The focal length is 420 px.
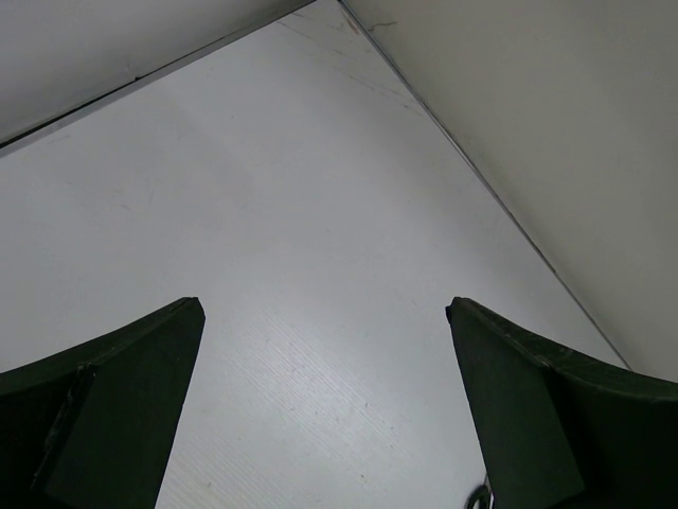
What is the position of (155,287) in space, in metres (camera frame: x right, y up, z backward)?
(-0.176, -0.026, -0.389)

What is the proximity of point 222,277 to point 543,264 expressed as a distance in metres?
0.559

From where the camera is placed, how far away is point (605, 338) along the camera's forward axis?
0.763 meters

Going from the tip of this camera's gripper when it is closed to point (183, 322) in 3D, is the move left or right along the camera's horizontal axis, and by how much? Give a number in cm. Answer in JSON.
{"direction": "left", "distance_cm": 4.5}

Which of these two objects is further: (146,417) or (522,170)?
(522,170)

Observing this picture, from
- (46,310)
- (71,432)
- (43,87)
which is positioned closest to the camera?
(71,432)

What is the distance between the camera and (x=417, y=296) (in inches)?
21.76

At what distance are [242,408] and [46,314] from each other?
188mm

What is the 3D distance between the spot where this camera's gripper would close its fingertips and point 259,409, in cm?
30.0

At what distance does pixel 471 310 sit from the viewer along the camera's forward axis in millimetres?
129

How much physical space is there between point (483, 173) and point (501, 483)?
2.189 ft

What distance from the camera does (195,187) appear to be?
0.435 metres

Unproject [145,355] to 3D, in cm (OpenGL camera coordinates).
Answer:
(-5.1, -2.5, -10.6)

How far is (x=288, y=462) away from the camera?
40.9 centimetres

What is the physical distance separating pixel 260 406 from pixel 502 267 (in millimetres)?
441

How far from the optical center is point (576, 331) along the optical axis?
71.8 centimetres

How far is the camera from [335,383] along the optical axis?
0.458 m

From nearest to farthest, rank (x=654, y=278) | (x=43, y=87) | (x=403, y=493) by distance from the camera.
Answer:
(x=43, y=87)
(x=403, y=493)
(x=654, y=278)

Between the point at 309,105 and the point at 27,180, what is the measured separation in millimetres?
327

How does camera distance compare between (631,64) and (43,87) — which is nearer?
(43,87)

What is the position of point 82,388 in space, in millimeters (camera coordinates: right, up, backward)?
(-51, -25, -81)

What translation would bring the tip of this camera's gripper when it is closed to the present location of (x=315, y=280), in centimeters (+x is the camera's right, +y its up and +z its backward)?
(-2.5, -0.7, -33.0)

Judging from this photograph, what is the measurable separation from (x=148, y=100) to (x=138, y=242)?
6.21 inches

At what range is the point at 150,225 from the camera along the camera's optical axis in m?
0.402

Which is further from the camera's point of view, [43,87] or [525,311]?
[525,311]

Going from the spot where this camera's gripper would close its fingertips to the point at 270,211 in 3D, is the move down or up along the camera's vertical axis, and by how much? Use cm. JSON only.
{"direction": "up", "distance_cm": 7.2}

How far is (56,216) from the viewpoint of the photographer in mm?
363
